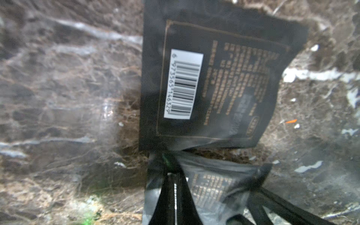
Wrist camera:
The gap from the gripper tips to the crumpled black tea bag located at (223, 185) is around 1.6 in.
